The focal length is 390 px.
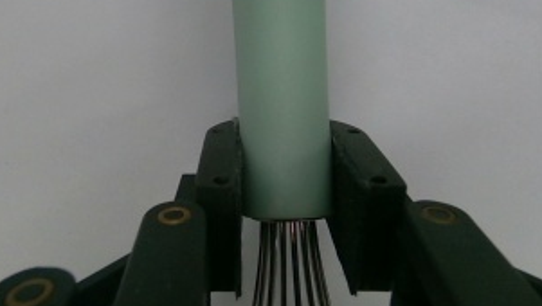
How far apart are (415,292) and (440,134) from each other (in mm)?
85

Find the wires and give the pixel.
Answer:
[290, 285]

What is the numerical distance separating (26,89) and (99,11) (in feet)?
0.12

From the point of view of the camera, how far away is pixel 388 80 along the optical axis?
5.62 inches

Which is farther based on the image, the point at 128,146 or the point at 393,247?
the point at 128,146

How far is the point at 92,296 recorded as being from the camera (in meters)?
0.06

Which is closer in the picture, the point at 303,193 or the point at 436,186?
the point at 303,193

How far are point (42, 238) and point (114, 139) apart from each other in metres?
0.04

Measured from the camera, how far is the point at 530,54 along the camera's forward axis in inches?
5.87

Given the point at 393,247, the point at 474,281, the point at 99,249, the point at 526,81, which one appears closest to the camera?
the point at 474,281

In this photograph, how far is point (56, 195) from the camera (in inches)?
4.98

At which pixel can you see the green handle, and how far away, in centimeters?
(283, 69), 8.4 centimeters

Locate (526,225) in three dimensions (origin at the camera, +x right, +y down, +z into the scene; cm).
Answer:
(8.7, 2.5, 14.1)

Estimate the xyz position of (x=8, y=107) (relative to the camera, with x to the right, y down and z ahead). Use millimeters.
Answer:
(-91, -16, 128)

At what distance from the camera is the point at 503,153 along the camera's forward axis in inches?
5.65

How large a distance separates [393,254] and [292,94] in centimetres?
3.8

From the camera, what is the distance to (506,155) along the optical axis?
14.3cm

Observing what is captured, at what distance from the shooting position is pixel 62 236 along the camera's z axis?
125 mm

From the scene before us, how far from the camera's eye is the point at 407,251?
7.2 centimetres
